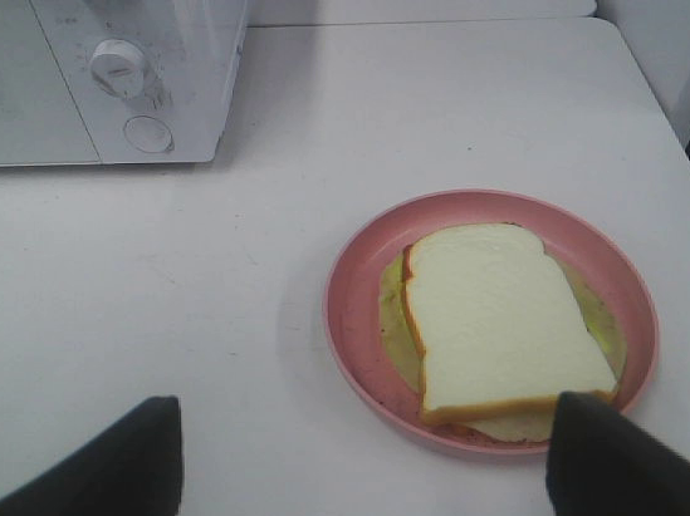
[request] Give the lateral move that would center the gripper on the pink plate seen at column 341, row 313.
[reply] Left: 10 mm
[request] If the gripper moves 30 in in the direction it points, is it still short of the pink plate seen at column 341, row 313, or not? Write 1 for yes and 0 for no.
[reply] 0
